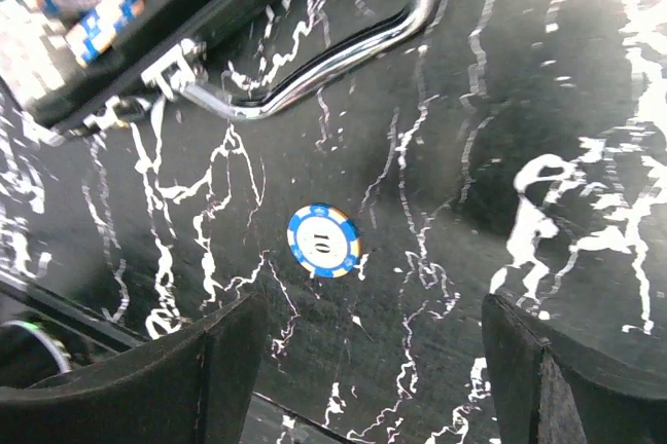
the blue-white chip at (322,231) measured width	3.9 centimeters.
the blue-white chip at (322,231) z-depth	22.4 centimeters.
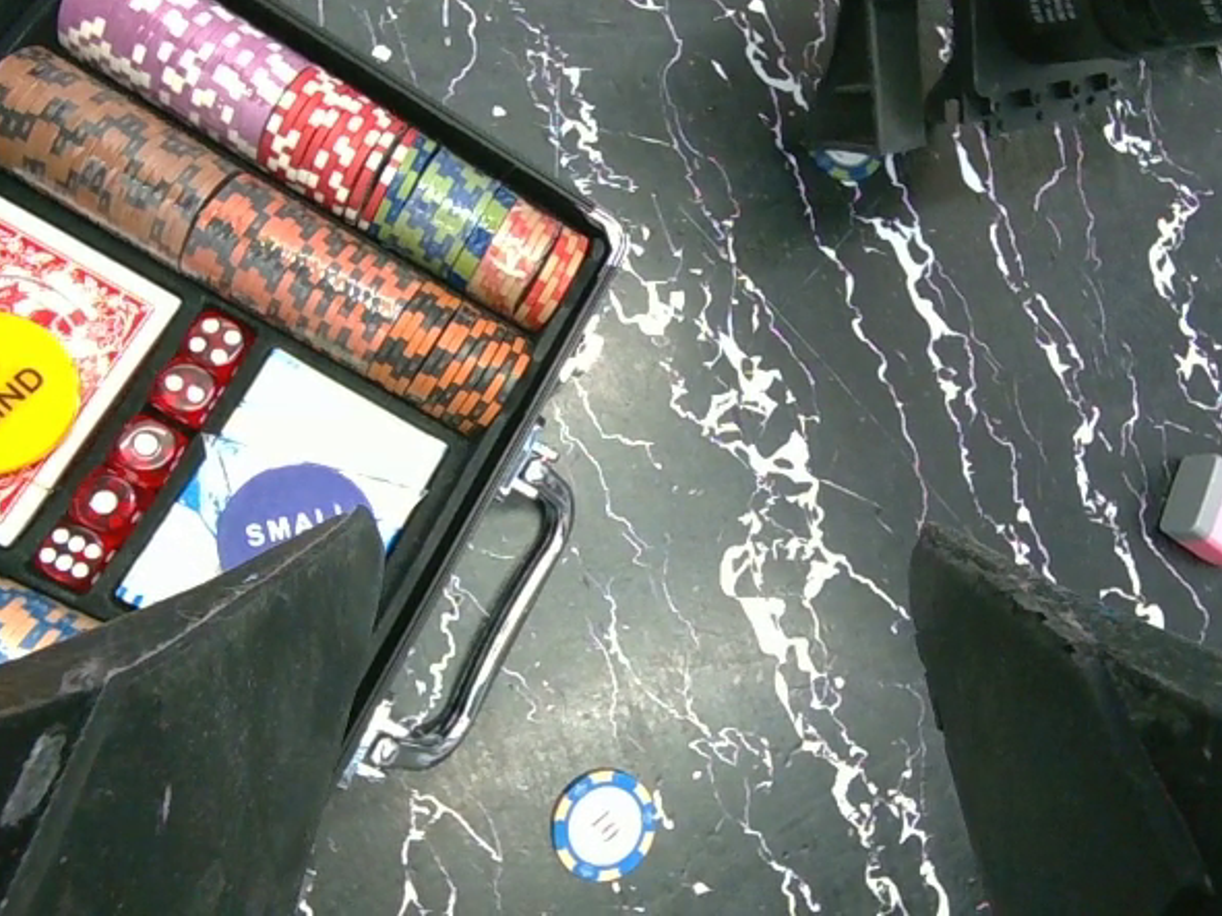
the blue-white chip at (604,813) z-depth	33.6 centimeters.
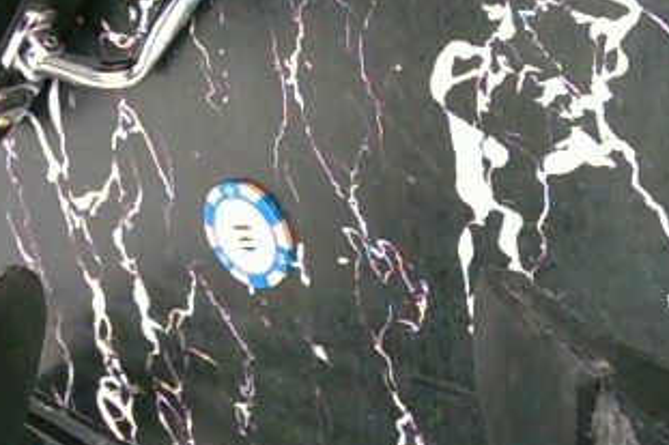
the blue-white chip at (244,222) z-depth	32.5 centimeters.
